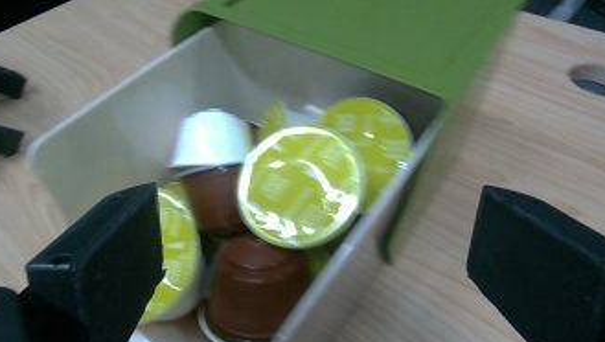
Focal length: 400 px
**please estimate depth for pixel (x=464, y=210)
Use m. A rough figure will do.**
0.28 m

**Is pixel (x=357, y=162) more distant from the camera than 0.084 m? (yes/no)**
Yes

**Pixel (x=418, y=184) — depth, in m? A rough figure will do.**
0.17 m

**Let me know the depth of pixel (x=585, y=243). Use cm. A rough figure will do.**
7 cm

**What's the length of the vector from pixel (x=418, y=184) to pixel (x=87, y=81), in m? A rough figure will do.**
0.34 m

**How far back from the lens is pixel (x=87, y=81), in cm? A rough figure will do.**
38 cm

